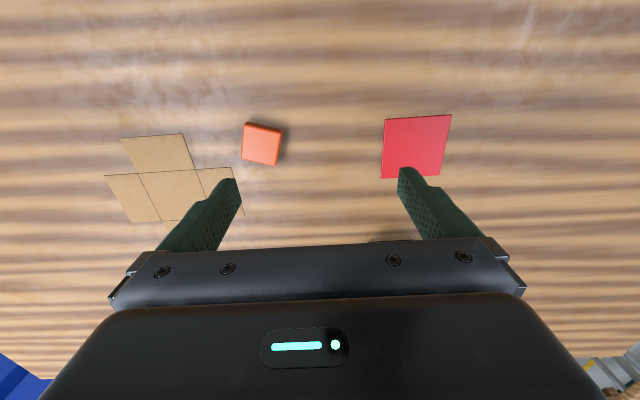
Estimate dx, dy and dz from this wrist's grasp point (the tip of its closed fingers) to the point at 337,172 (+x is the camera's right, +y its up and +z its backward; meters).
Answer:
(0.032, 0.037, -0.235)

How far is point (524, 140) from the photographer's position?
0.371 m

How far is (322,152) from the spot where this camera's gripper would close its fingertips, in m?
0.226

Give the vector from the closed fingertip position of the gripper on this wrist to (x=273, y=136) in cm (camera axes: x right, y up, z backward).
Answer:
(-6.7, 8.3, -18.0)

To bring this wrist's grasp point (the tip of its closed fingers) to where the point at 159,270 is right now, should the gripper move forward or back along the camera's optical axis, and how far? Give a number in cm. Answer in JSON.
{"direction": "back", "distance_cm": 9.1}

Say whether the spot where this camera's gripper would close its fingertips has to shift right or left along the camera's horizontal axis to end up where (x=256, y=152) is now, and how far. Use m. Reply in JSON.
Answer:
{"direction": "left", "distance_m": 0.095}

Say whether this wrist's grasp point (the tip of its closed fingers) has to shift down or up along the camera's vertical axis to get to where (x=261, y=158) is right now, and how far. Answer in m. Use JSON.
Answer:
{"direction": "up", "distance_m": 0.054}

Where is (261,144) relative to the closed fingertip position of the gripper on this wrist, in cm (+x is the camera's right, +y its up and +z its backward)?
(-8.6, 7.3, -18.6)

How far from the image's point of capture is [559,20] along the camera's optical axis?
292mm

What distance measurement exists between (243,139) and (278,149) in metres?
0.053

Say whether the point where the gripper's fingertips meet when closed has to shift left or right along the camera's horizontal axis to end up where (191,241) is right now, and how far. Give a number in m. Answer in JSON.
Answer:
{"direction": "left", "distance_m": 0.056}

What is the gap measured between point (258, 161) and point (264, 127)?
53mm

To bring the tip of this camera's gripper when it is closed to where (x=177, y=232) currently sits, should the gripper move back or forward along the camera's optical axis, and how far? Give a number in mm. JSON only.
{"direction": "back", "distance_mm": 53}

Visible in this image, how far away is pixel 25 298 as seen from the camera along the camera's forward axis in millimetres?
566

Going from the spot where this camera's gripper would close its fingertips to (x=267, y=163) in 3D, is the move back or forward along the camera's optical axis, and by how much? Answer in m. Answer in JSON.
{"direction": "forward", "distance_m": 0.202}

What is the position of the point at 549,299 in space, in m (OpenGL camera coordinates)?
(0.570, -0.247, -0.580)

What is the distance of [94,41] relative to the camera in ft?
0.986

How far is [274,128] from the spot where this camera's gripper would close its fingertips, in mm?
222

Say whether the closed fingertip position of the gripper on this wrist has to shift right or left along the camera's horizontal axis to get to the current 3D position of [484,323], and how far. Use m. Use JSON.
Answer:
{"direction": "right", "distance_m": 0.038}

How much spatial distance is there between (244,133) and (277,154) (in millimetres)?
56
